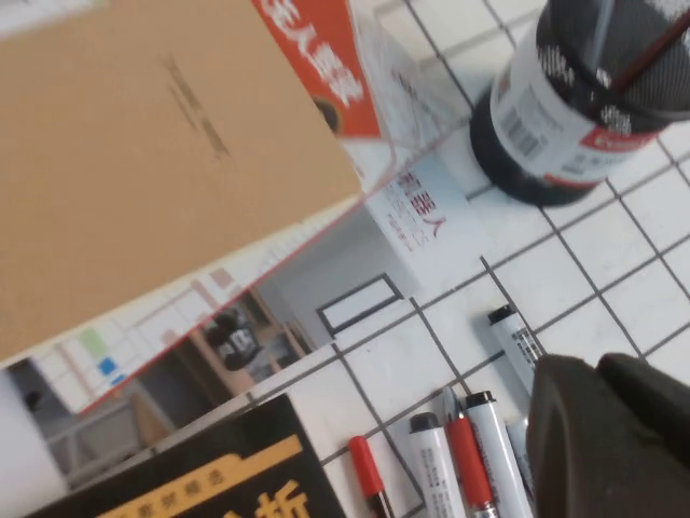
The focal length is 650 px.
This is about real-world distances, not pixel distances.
From the spot at (58,447), how far is the spot at (433,190)? Roughly is fine.
Answer:
215 millimetres
What's farther from the viewpoint: the spot at (180,94) or the spot at (501,42)?
Answer:
the spot at (501,42)
Are the camera and the spot at (58,447) more than 600 millimetres apart?
Answer:
no
